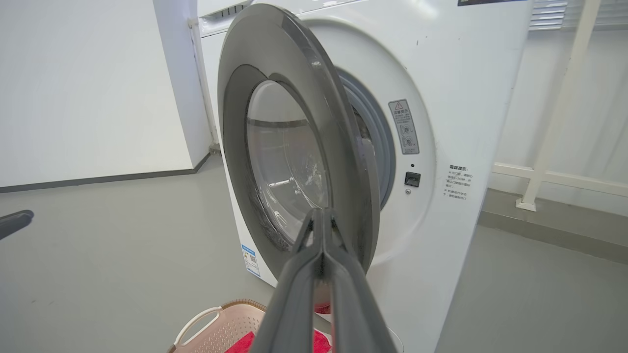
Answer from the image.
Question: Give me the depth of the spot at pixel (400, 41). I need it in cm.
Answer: Approximately 29.5cm.

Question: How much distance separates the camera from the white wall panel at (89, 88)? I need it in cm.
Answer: It's roughly 135.6cm from the lens.

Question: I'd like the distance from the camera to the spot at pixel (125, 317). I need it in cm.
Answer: Approximately 64.2cm.

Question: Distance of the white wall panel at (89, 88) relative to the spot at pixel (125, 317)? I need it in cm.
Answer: Roughly 138.1cm in a straight line.

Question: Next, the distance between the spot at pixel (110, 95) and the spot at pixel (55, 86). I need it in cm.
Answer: My estimate is 28.8cm.

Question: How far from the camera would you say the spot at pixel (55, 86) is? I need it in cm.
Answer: I'd estimate 130.7cm.

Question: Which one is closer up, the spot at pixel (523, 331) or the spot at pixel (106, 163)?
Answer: The nearer one is the spot at pixel (523, 331).

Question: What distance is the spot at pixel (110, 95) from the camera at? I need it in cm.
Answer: Approximately 138.7cm.

